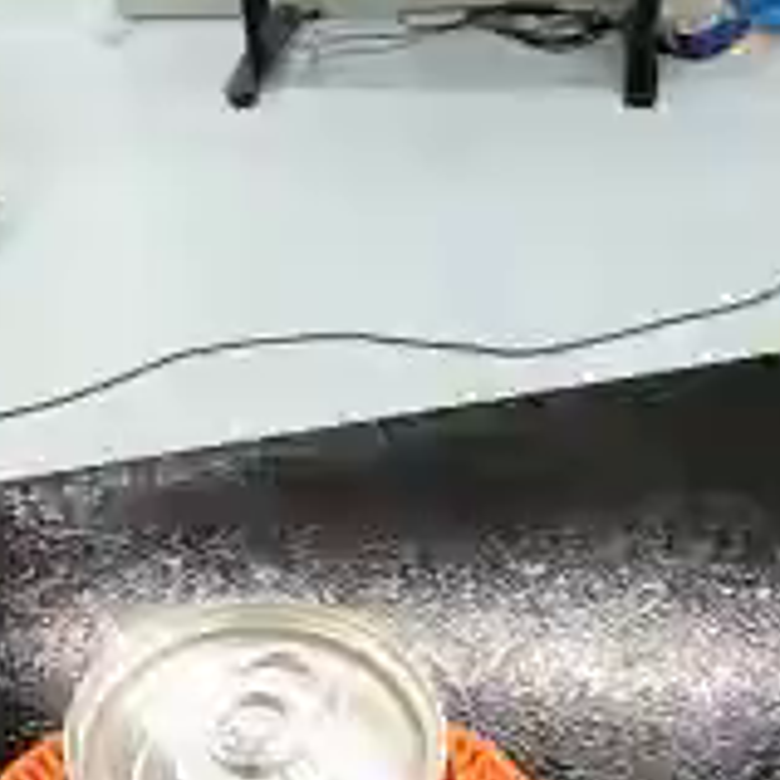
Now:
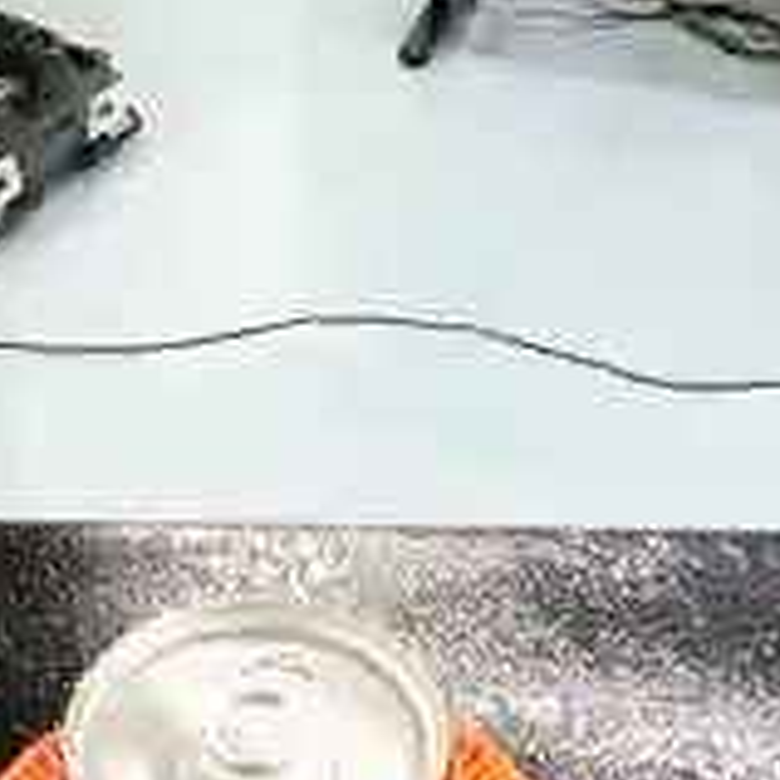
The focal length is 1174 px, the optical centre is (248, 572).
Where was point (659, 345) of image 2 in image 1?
[514, 319]
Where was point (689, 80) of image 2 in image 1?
[499, 76]
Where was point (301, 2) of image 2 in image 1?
[128, 65]
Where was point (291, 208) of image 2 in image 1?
[149, 256]
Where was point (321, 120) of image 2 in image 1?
[165, 170]
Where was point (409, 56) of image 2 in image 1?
[237, 97]
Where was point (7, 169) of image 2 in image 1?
out of view
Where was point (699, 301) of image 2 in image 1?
[538, 274]
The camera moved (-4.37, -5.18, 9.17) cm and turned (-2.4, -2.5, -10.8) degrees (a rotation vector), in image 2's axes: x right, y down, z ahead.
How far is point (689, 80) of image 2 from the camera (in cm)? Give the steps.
Same point in image 1: (499, 76)
Lens distortion: small
Corrected for the turn = (499, 76) rotated by (2.4, 2.5, 10.8) degrees = (654, 74)
Disparity in x = 654 - 689 = -35 px
Pixels from centre = 654 - 248 = 406 px
Depth = (focal length * move right - pixels from centre * move ahead) / disparity = (1174 * (-4.37) - 406 * 9.17) / (-35) = (-5130.38 - 3723.02) / (-35) = -8853.4 / (-35) = 253.0 cm
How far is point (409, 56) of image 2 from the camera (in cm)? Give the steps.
Same point in image 1: (237, 97)
Lens distortion: small
Corrected for the turn = (237, 97) rotated by (2.4, 2.5, 10.8) degrees = (384, 49)
Disparity in x = 384 - 409 = -25 px
Pixels from centre = 384 - 248 = 136 px
Depth = (focal length * move right - pixels from centre * move ahead) / disparity = (1174 * (-4.37) - 136 * 9.17) / (-25) = (-5130.38 - 1247.12) / (-25) = -6377.5 / (-25) = 255.1 cm
